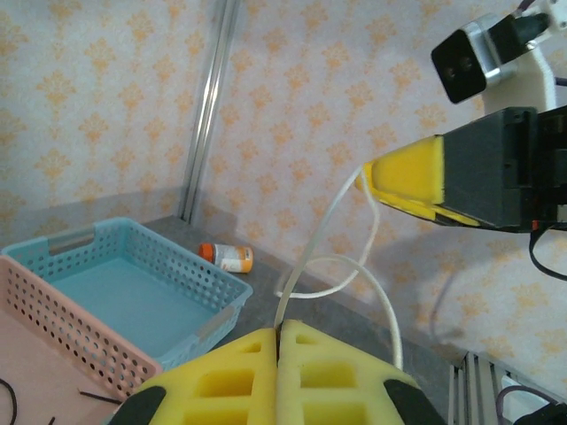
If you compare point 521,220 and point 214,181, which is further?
point 214,181

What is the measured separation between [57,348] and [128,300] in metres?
0.135

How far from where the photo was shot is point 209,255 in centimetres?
68.3

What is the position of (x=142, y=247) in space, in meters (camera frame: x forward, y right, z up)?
(0.628, -0.248, -0.062)

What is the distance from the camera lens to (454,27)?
59.9 cm

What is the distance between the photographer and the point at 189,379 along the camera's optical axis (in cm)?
6.4

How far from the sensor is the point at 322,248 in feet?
2.609

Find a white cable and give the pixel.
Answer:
(315, 236)

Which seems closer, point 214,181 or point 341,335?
point 341,335

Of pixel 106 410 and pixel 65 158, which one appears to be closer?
pixel 106 410

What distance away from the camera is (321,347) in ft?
0.250

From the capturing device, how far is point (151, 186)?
2.629 feet

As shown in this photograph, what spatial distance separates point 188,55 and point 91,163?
0.997 feet

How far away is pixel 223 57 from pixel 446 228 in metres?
0.605

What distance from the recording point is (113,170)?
69.2cm

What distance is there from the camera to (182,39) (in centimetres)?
70.8

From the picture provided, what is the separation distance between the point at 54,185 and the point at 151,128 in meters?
0.222

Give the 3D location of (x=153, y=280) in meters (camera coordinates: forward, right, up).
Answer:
(0.623, -0.225, -0.120)
